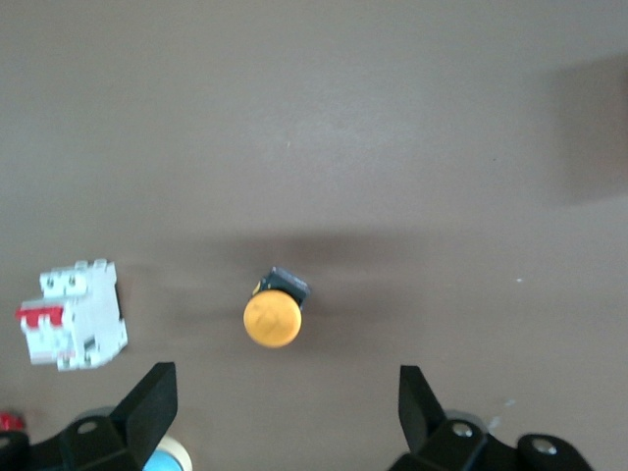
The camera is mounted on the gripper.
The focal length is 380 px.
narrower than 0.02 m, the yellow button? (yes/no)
no

